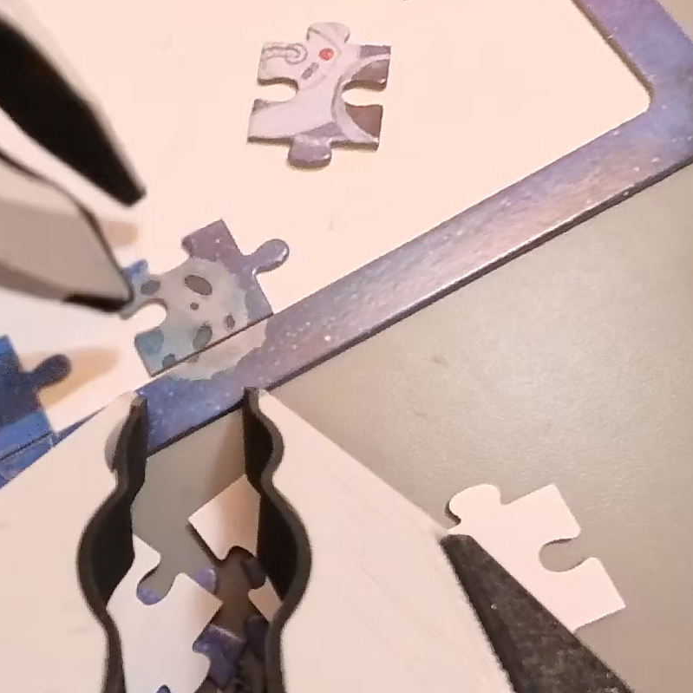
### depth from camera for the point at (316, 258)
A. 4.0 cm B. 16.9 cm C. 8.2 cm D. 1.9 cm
B

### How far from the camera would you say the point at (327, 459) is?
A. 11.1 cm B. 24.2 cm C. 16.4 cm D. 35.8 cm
A

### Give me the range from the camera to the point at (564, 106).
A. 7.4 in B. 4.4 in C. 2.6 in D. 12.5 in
A

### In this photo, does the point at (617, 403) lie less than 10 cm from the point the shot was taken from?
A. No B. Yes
A

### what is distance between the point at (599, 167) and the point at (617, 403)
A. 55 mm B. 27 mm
A

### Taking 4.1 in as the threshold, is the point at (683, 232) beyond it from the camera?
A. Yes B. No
A

